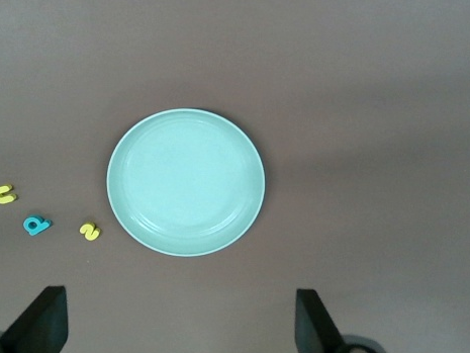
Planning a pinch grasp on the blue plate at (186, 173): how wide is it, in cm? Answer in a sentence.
The width across the blue plate at (186, 173) works out to 19.7 centimetres.
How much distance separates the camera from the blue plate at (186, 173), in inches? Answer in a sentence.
The blue plate at (186, 173) lies at roughly 20.1 inches from the camera.
